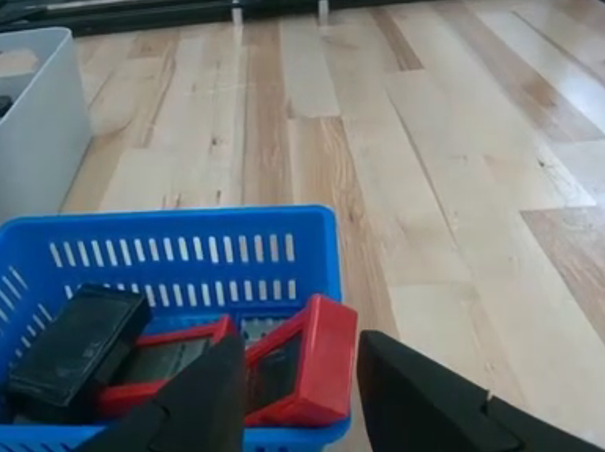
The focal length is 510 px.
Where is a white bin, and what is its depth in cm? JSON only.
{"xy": [0, 174], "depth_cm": 27.6}
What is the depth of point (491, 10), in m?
0.590
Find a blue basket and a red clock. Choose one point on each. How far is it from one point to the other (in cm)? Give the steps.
Blue basket: pixel (238, 262), depth ≈ 23.7 cm
Red clock: pixel (300, 361), depth ≈ 14.6 cm
Gap in the image plane ≈ 3.6 cm
Depth gap = 23.7 - 14.6 = 9.1 cm
Total distance = √(gap in the image plane² + depth gap²) = √(3.6² + 9.1²) = 9.8 cm
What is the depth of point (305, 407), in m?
0.136
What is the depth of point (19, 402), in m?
0.197
